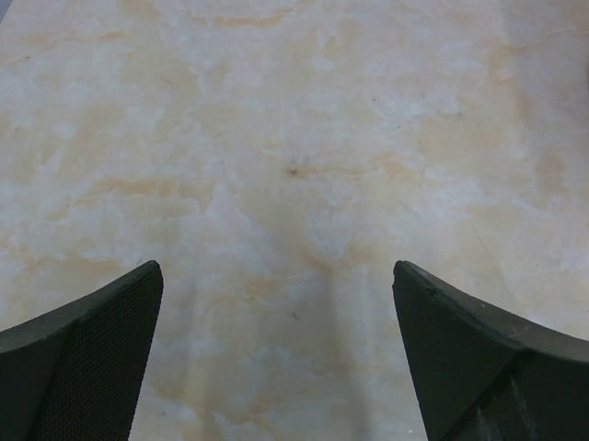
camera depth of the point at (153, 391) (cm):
18
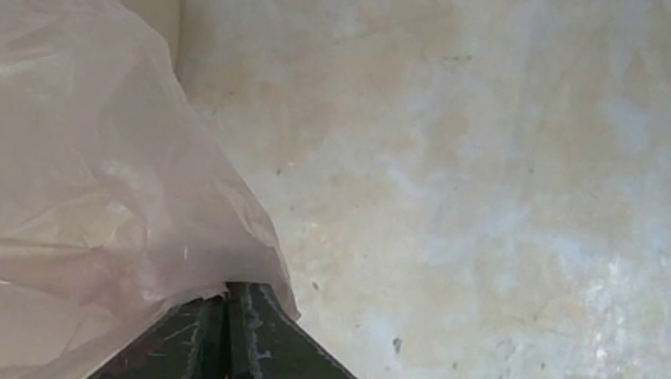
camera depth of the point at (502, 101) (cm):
32
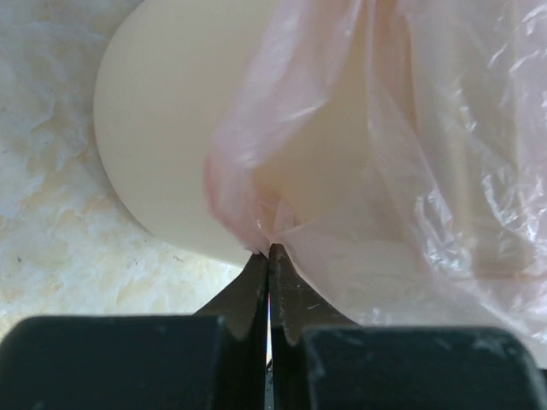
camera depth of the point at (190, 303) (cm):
32
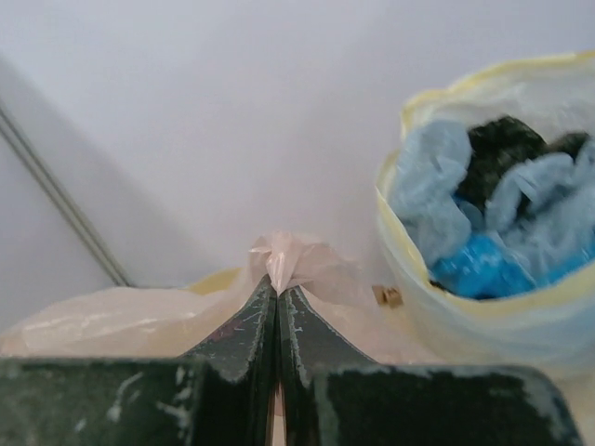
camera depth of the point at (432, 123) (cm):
38
